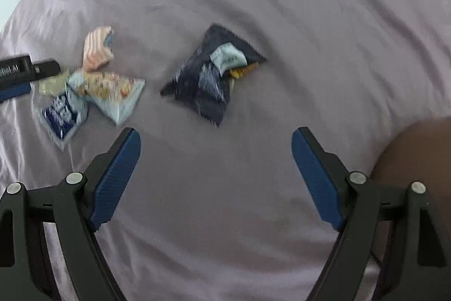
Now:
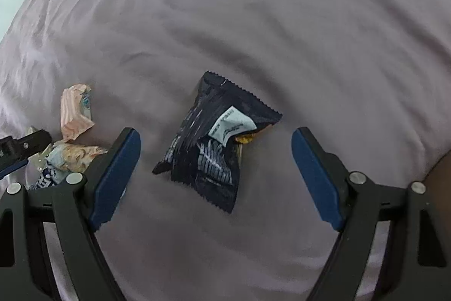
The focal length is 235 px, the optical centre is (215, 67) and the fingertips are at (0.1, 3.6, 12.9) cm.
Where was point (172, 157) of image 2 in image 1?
[178, 79]
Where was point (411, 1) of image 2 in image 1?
out of view
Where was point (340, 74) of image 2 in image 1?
[318, 38]
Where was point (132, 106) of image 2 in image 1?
[148, 45]
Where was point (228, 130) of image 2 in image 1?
[225, 60]
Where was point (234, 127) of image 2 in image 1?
[230, 58]
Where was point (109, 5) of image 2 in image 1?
out of view
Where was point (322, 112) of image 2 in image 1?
[301, 63]
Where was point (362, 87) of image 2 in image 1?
[336, 51]
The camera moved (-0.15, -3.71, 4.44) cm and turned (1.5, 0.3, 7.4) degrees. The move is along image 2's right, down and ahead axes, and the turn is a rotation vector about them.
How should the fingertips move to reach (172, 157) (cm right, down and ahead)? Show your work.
Match in image 1: (178, 79)
Lens distortion: too large to triangulate
Depth by eye ≈ 12.6 cm
Right of the camera ≈ -2.5 cm
Down from the camera ≈ 5.2 cm
Offset = (right, down, depth) − fingertips = (-2.5, 5.2, 12.6) − (0.1, 3.6, 12.9) = (-2.6, 1.6, -0.3) cm
Between the fingers? maybe
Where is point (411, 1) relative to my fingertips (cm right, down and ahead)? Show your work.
Match in image 1: out of view, so can't triangulate
Depth by eye ≈ 15.0 cm
Right of the camera ≈ 17.7 cm
Down from the camera ≈ -5.9 cm
Offset = (right, down, depth) − fingertips = (17.7, -5.9, 15.0) − (0.1, 3.6, 12.9) = (17.6, -9.5, 2.1) cm
Between the fingers? no
